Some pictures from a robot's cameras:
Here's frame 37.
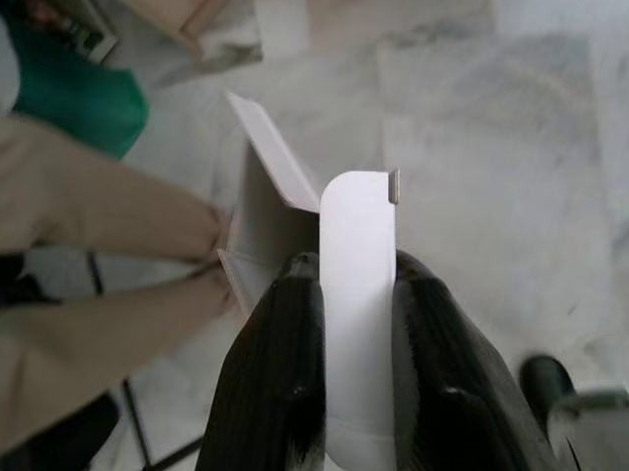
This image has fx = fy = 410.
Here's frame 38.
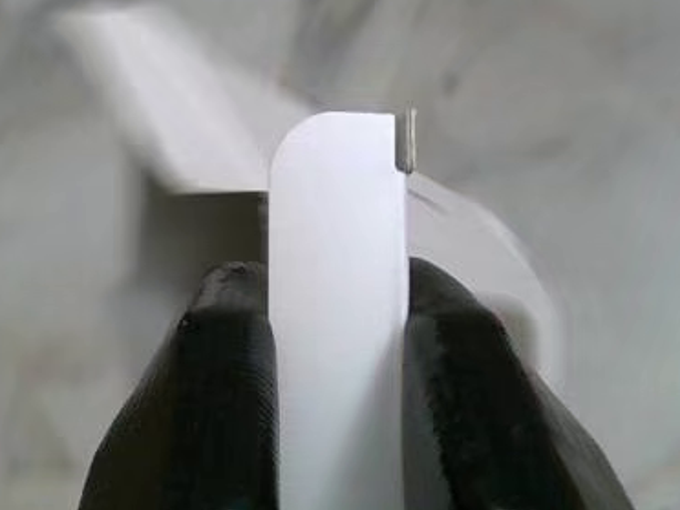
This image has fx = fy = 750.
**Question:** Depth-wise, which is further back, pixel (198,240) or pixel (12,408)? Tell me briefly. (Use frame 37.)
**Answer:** Pixel (198,240), by depth.

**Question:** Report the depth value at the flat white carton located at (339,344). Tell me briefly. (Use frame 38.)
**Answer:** Close to 0.083 metres.

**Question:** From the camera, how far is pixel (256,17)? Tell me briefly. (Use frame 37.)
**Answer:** Its depth is about 0.896 metres.

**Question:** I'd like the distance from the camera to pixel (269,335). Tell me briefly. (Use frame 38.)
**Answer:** 0.076 metres, roughly.

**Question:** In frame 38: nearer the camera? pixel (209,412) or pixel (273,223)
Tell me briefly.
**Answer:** Pixel (209,412).

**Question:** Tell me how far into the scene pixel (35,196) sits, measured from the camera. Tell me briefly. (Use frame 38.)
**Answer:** 0.816 metres or so.

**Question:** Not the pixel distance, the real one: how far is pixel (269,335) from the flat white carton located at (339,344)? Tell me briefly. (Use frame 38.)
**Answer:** approx 0.010 metres

